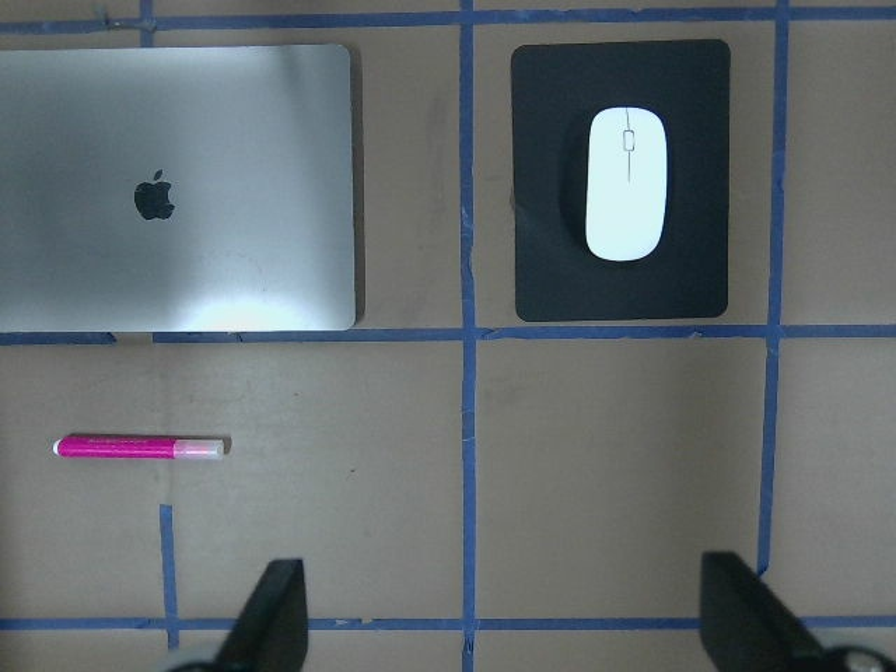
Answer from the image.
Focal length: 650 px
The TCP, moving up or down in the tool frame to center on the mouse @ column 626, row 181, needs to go 13.5 cm up.
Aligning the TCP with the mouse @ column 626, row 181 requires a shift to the right.
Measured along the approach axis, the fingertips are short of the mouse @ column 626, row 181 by 33.6 cm.
